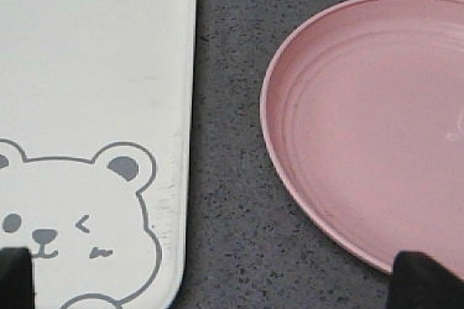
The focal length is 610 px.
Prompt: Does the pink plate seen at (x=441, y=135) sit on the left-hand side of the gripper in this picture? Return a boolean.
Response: false

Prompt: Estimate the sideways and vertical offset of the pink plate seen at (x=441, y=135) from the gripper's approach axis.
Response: 130 millimeters to the right, 51 millimeters down

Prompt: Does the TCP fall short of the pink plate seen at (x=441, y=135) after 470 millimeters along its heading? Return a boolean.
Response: false

